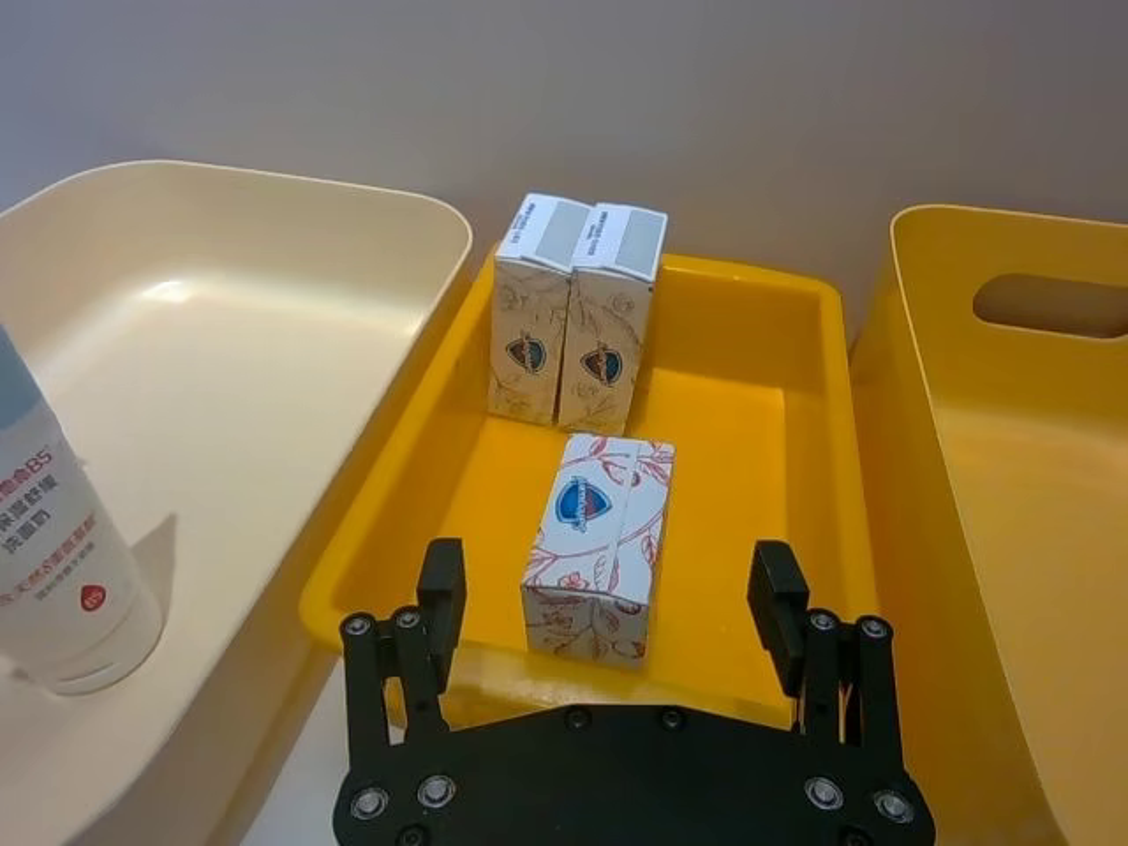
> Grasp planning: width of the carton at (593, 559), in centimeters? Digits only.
3.4
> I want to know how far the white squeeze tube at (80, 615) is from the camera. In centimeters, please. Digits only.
23.7
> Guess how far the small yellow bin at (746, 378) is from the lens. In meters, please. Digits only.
0.390
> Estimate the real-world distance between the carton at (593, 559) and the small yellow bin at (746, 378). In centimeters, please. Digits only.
23.0
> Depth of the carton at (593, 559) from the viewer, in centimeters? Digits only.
18.9
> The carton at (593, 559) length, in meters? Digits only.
0.067
